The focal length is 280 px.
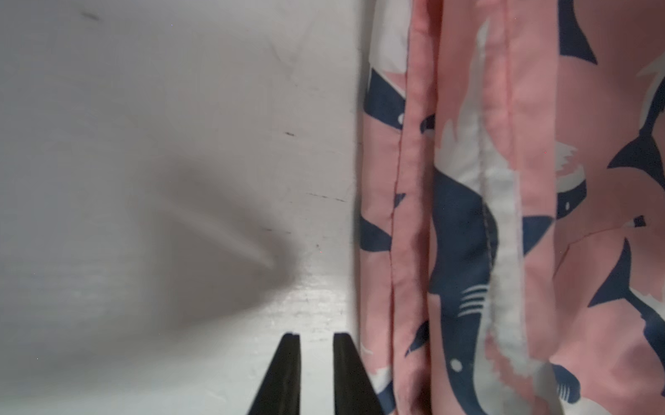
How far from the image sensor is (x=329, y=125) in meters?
0.104

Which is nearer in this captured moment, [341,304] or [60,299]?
[60,299]

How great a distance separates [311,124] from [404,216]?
49mm

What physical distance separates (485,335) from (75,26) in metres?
0.146

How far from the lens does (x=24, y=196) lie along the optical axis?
7.3cm

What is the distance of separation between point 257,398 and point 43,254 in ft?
0.235

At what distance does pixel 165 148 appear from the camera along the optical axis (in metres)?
0.084

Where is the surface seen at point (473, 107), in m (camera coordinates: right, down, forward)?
(0.043, -0.029, 0.086)

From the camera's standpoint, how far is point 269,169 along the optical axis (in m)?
0.099

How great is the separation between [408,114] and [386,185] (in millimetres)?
26

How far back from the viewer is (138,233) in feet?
0.282

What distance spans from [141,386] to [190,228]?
0.178 feet

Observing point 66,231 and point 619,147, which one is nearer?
point 66,231

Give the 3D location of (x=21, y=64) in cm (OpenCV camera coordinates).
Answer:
(-8.0, -3.4, 6.6)

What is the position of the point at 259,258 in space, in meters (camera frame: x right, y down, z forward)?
(-0.027, 0.017, 0.105)

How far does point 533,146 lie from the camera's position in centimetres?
8.5

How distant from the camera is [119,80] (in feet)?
0.247

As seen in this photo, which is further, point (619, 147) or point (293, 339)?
point (619, 147)

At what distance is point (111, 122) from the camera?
0.077 m

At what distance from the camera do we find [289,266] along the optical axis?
11.1 cm

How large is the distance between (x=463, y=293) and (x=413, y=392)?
5.4 cm
